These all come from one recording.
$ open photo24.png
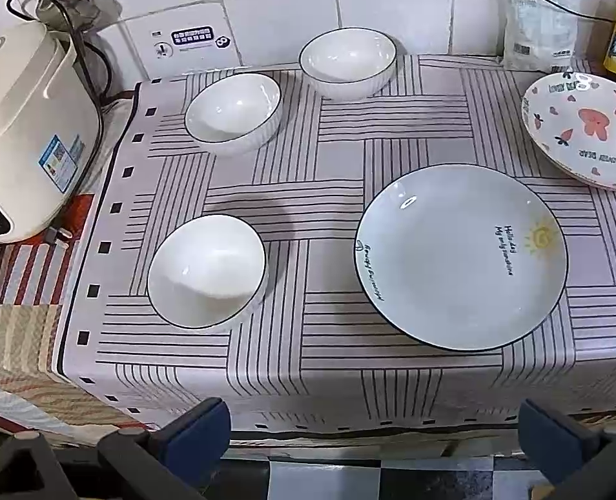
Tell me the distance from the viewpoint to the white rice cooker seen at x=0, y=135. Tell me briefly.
Roughly 0.462 m from the viewpoint.
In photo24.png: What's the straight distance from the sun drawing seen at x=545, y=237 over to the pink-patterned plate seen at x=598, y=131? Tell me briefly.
approx 0.197 m
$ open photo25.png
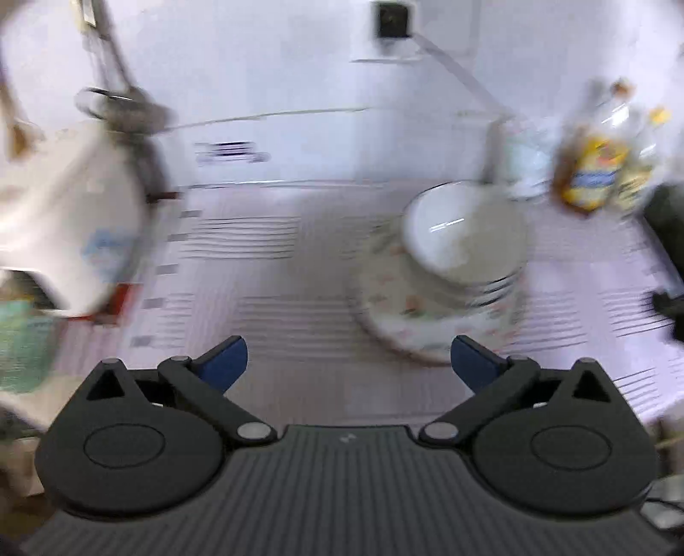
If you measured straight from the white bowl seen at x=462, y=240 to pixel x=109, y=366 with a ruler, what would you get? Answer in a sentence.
They're about 0.289 m apart.
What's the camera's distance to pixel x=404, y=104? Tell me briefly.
Somewhere near 0.418 m.
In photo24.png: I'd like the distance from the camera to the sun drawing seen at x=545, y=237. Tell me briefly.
Somewhere near 0.420 m.
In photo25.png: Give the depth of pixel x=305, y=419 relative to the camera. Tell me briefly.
Depth: 0.285 m.
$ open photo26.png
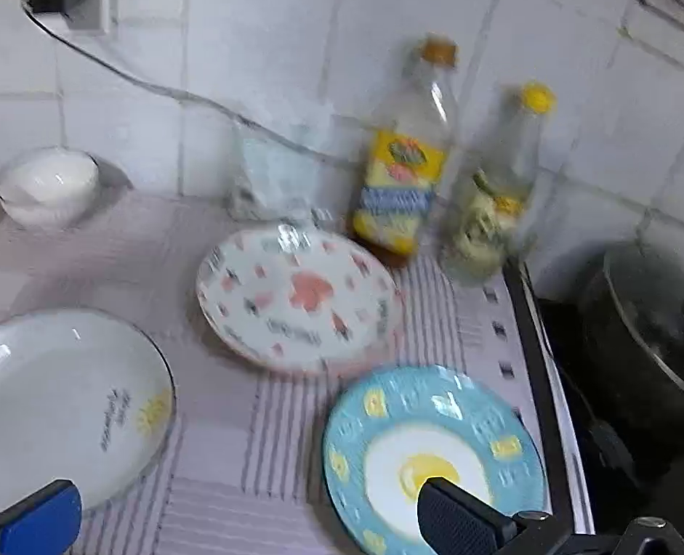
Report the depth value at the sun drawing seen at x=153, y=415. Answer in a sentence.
That's 0.396 m.
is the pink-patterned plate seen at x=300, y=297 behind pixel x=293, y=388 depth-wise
Yes
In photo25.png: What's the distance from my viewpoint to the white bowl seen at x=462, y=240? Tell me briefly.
0.291 m or so.
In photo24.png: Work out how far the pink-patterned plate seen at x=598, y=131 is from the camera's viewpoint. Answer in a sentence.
The camera is 0.496 m from the pink-patterned plate seen at x=598, y=131.
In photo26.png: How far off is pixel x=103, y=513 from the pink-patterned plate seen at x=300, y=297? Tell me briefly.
About 0.281 m, straight-line.
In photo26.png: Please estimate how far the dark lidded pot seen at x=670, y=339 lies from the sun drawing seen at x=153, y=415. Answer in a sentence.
They're about 0.521 m apart.
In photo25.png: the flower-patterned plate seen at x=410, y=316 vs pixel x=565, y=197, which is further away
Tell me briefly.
Pixel x=565, y=197, I'd say.
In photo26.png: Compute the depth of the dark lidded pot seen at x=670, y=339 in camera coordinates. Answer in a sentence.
I'd say 0.518 m.
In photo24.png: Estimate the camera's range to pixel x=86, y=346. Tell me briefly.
Around 0.501 m.
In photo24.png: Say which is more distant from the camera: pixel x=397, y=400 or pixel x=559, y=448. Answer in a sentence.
Pixel x=397, y=400 is further.
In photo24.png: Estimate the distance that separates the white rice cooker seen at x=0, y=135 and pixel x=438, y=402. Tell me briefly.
~0.571 m
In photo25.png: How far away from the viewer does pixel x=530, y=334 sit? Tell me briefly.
Depth: 0.331 m.
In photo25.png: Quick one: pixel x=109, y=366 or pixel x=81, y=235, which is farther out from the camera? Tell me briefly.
Looks like pixel x=81, y=235.
